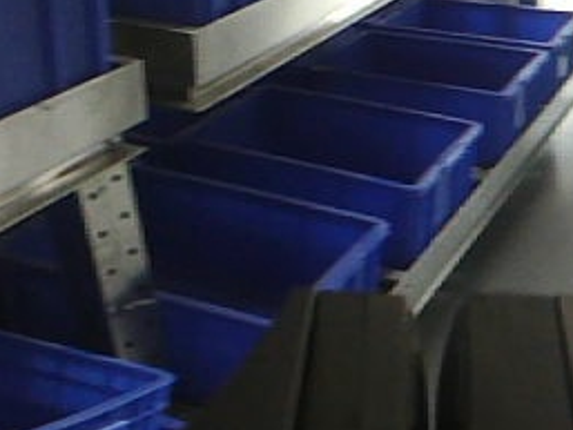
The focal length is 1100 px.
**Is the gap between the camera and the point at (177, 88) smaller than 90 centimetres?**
No.

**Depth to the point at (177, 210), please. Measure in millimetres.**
~1829 millimetres.

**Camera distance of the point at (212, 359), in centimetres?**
~147.2 centimetres.

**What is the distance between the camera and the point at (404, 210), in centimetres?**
~179.0 centimetres.

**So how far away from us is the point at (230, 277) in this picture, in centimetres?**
~180.2 centimetres.

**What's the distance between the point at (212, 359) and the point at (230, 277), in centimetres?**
~34.1 centimetres.

